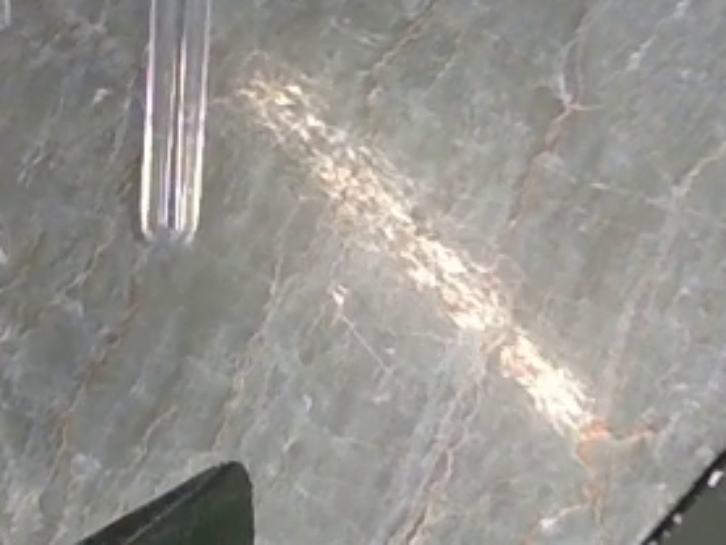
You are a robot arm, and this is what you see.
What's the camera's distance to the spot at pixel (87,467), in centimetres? That's 25.8 cm.
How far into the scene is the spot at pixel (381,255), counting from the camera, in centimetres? Maybe 27.5 cm.
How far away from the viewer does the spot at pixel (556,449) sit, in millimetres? Looks like 294 mm.
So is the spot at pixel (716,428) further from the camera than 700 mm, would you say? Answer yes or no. no
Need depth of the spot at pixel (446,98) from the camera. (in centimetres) 27.7 cm from the camera.
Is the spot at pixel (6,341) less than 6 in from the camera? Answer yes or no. no
